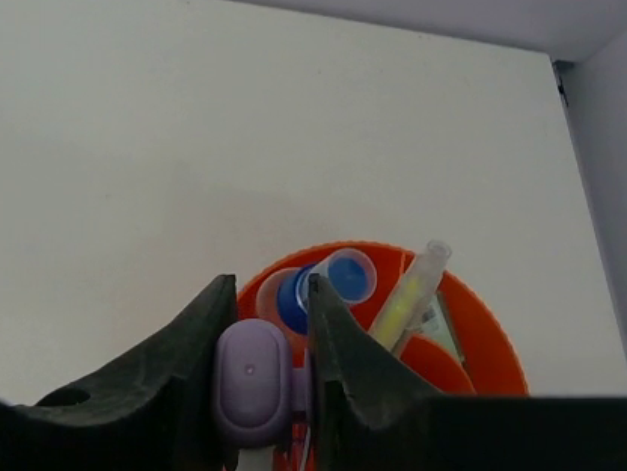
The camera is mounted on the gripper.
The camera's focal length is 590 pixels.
- point x=345, y=363 z-depth: 89 mm
- 3D distance between point x=253, y=142 and point x=223, y=393: 297 mm
- lens-to-point x=253, y=142 distance: 363 mm
- farther of point x=567, y=373 and point x=223, y=393: Point x=567, y=373
